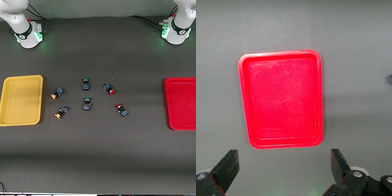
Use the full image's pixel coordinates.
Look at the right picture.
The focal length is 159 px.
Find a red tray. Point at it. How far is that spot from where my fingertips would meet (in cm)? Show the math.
Where the fingertips would meet: at (285, 159), depth ≈ 16.4 cm
Red tray: at (281, 99), depth ≈ 55.8 cm
Forward = object depth − fingertip depth = 55.8 − 16.4 = 39.4 cm
Right of the fingertips ≈ -3.9 cm
Down from the fingertips ≈ -6.2 cm
Straight-line distance = √(forward² + right² + down²) = √(39.4² + (-3.9)² + (-6.2)²) = 40.1 cm
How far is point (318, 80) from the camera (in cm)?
52.0
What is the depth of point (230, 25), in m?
0.499
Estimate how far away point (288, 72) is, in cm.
53.4
